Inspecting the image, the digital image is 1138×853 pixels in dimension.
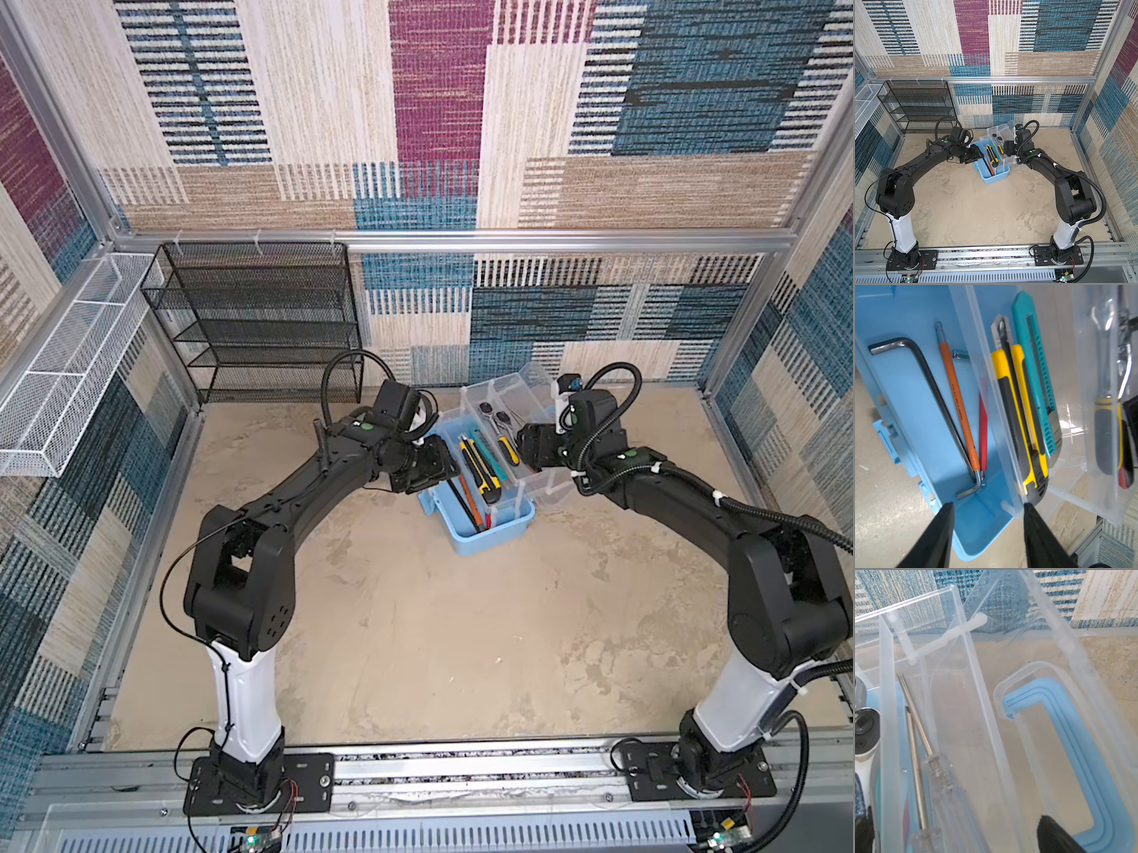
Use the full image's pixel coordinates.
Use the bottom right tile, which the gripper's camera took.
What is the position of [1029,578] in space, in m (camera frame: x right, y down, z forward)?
(0.042, -0.173, 0.302)

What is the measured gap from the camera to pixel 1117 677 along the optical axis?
304 mm

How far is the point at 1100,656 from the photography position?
31.9cm

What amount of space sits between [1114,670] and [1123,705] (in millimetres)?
49

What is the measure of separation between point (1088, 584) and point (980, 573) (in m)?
0.149

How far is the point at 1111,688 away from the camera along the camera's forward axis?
0.972 feet

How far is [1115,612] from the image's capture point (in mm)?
350

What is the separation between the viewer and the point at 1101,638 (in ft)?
1.094

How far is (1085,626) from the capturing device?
37.0 cm

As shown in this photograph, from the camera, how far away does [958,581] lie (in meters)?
0.307

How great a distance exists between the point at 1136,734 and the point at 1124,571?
195mm

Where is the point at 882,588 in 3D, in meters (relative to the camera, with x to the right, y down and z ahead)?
(-0.191, -0.194, 0.310)

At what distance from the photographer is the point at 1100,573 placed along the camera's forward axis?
0.304 metres

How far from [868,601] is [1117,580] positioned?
0.387m
